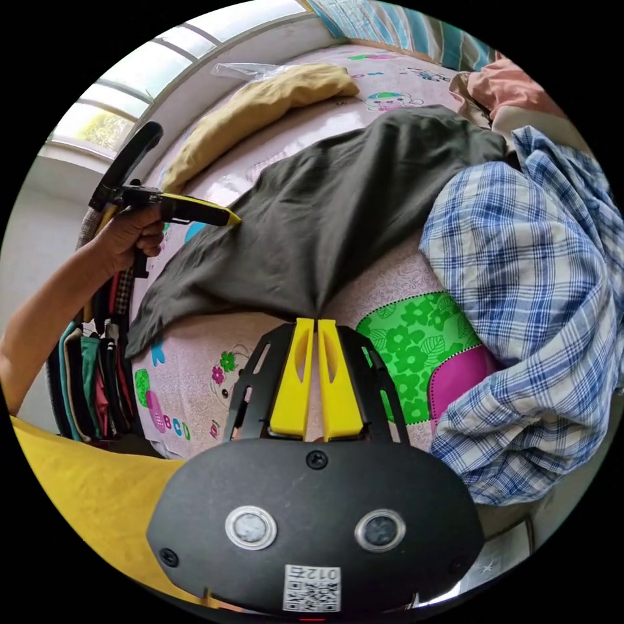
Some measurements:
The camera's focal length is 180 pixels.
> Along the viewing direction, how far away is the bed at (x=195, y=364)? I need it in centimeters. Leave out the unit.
34.0
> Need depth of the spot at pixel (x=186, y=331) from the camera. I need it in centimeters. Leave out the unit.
36.4
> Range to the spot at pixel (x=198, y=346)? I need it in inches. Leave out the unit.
13.4
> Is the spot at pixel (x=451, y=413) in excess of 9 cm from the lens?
yes
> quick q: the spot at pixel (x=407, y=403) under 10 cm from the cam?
no
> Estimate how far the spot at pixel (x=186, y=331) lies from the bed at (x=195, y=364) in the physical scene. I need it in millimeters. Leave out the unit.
83
